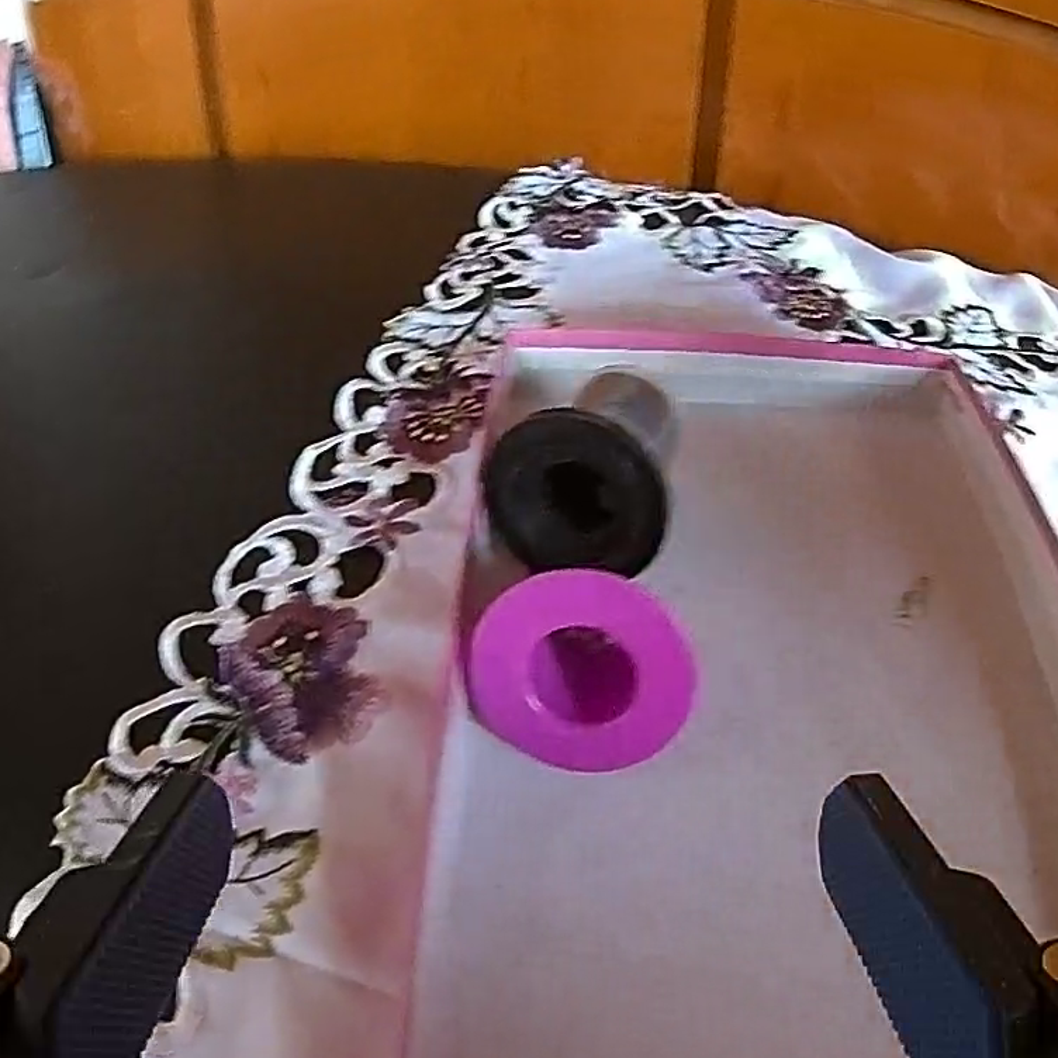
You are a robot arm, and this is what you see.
Query: If a crop mistakenly cut the part of the white embroidered cloth at (298, 712) out of the photo, which half was kept, right or left?
Result: Right
Query: Would the white embroidered cloth at (298, 712) be cut away before the middle if you cropped the photo bit by bit from its right side?
Result: No
